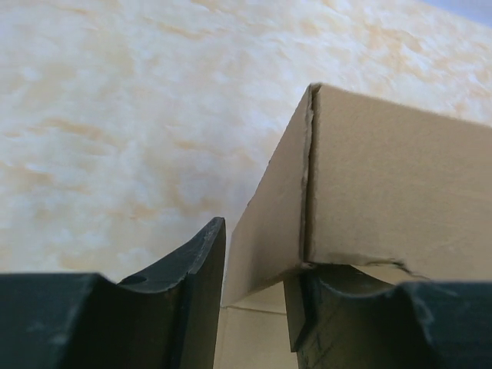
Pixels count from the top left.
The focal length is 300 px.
### Should the end effector go left or right so it's aligned with the plain brown cardboard box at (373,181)?
Options: right | left
right

